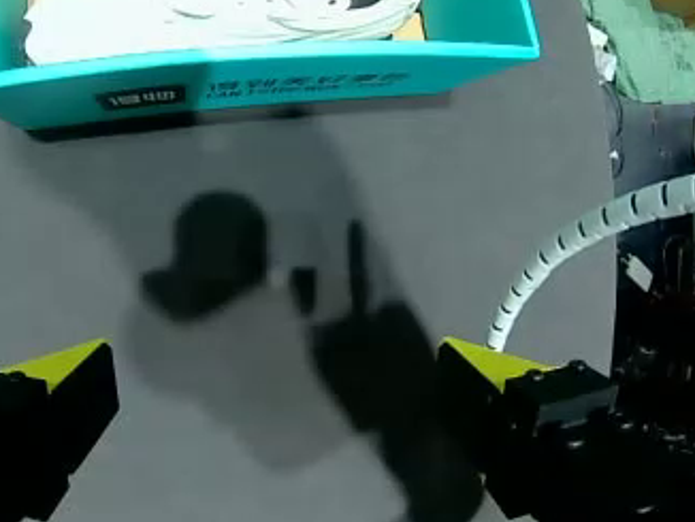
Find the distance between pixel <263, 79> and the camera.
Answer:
25.0 cm
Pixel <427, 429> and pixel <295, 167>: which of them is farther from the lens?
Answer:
pixel <427, 429>
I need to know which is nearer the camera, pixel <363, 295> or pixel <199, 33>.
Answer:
pixel <199, 33>
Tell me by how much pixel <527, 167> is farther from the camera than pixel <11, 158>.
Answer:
17.2 cm
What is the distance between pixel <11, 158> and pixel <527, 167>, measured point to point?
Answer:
48.6 cm
